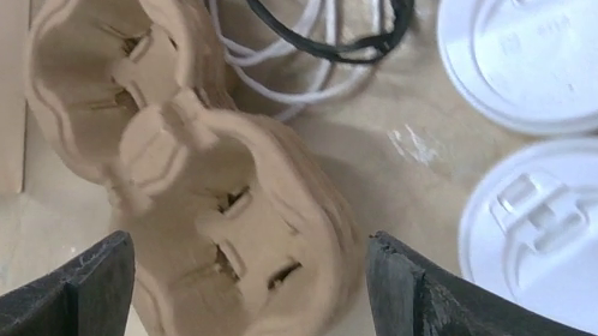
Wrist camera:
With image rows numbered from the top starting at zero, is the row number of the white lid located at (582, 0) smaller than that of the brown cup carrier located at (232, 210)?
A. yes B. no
A
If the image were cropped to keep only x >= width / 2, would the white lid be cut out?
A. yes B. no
B
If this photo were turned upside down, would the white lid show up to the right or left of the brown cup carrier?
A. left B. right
A
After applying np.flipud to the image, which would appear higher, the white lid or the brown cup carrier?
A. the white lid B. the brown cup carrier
B
